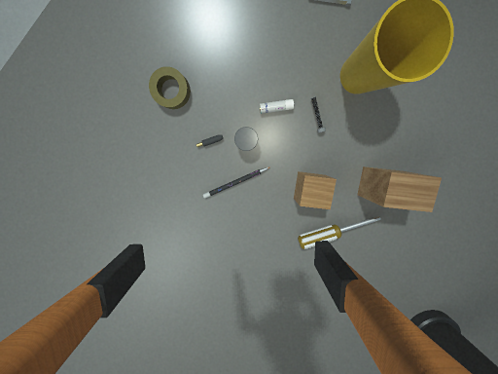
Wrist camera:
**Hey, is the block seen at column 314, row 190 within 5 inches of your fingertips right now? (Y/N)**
N.

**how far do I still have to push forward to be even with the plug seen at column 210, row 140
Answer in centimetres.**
23.3

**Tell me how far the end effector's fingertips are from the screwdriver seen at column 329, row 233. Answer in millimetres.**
271

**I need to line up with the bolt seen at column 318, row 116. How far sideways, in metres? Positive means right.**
0.119

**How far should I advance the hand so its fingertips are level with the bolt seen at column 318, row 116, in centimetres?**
23.4

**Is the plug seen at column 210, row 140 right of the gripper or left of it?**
left

